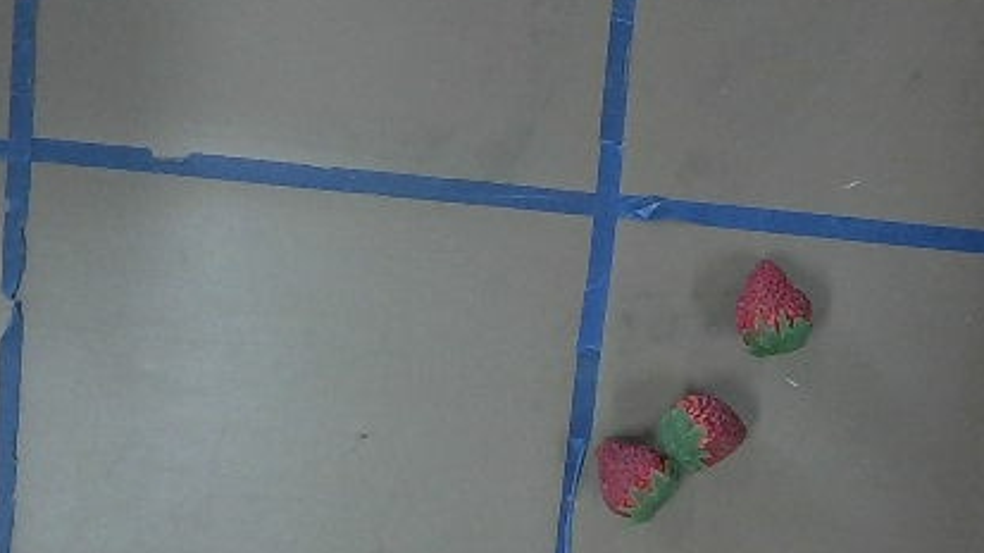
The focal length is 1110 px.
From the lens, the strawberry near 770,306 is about 45 centimetres away.
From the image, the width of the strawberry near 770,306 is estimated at 3 centimetres.
